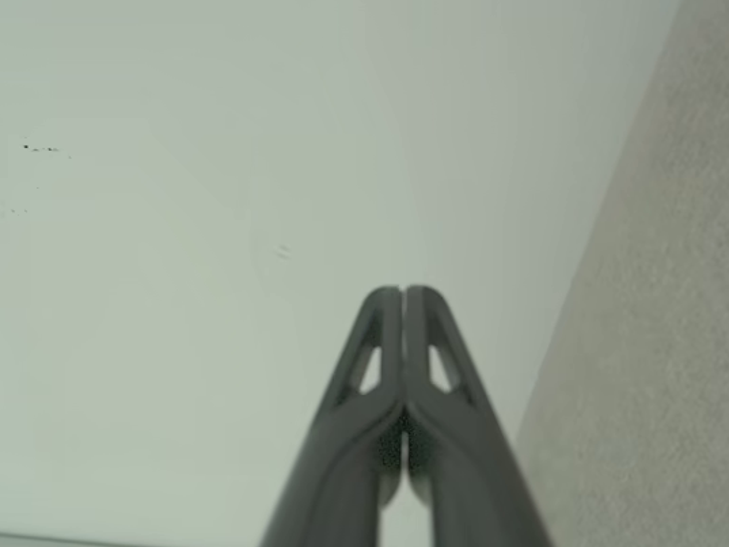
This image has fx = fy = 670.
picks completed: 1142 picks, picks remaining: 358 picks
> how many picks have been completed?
1142 picks have been completed.
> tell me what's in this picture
a dark grey gripper with its fingers together is in front of a smooth pale greenish surface, with a rougher grey-beige area on the right.
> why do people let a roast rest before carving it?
resting helps the meat hold on to its juices when it's cut.
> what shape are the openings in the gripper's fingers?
they look like narrow, slanted slots.
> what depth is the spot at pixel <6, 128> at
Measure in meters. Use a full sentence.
The range from the camera to the spot at pixel <6, 128> is 0.663 meters.
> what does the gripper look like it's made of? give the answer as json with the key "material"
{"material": "plastic or rubber"}
